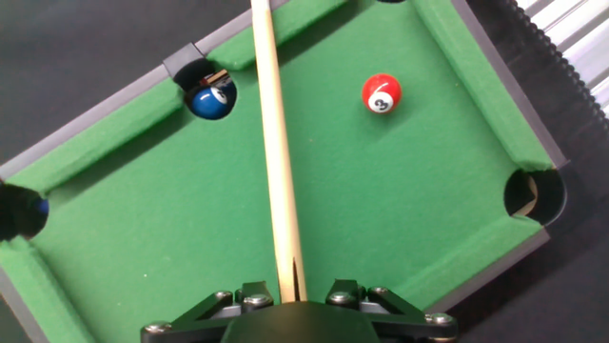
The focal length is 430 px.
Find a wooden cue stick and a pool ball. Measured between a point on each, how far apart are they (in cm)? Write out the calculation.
Wooden cue stick: pixel (277, 143), depth ≈ 26.1 cm
Pool ball: pixel (383, 93), depth ≈ 26.6 cm
Difference across the image ≈ 7.2 cm
Depth difference = 26.6 - 26.1 = 0.5 cm
Distance = √(difference across the image² + depth difference²) = √(7.2² + 0.5²) = 7.2 cm
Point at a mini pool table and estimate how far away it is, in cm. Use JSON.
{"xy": [429, 199], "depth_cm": 29.0}
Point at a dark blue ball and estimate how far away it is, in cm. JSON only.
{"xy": [211, 98], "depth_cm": 28.9}
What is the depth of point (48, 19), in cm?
33.3
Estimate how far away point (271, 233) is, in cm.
28.6
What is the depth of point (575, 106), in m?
0.350
